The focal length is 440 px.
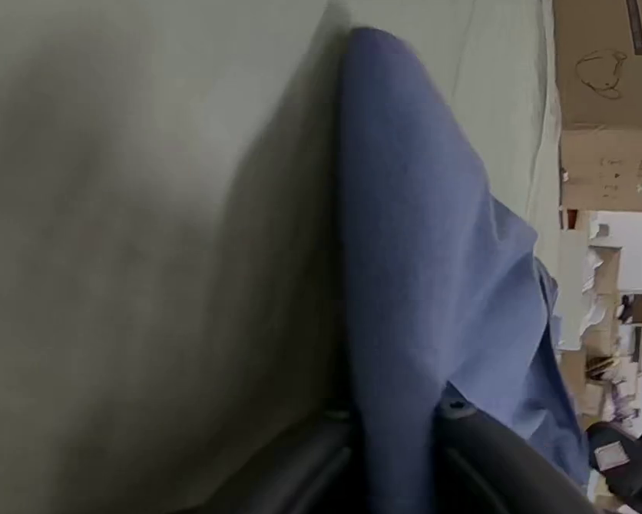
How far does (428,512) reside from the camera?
0.082 m

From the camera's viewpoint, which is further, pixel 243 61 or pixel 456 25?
pixel 456 25

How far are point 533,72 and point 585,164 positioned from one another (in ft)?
2.093

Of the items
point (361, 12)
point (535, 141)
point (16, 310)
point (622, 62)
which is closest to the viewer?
point (16, 310)

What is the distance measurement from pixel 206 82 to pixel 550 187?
0.661 meters

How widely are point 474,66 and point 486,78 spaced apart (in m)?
0.029

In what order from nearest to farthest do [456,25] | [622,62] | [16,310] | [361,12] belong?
1. [16,310]
2. [361,12]
3. [456,25]
4. [622,62]

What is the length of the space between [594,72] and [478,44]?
79.2 centimetres

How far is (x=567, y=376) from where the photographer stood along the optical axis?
154.5 centimetres

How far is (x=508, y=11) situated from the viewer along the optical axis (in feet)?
0.978

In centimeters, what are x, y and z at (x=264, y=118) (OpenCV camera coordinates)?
(-1.3, -3.0, 9.3)

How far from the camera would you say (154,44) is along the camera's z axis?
0.220ft

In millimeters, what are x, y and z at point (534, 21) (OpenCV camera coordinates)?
(252, -284, 432)

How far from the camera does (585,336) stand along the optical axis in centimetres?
164.6

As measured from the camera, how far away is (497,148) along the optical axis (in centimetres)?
27.2

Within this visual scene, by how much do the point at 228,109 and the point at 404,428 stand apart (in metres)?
0.075

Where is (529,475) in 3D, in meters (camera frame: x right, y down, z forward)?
(0.033, 0.038, 0.063)

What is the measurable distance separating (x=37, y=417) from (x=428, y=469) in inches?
2.91

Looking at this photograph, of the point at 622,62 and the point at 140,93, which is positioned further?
the point at 622,62

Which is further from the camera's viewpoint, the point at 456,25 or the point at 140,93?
the point at 456,25

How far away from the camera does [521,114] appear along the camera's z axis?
1.143 ft

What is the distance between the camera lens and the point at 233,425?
0.310 ft

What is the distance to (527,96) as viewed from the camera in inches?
14.76
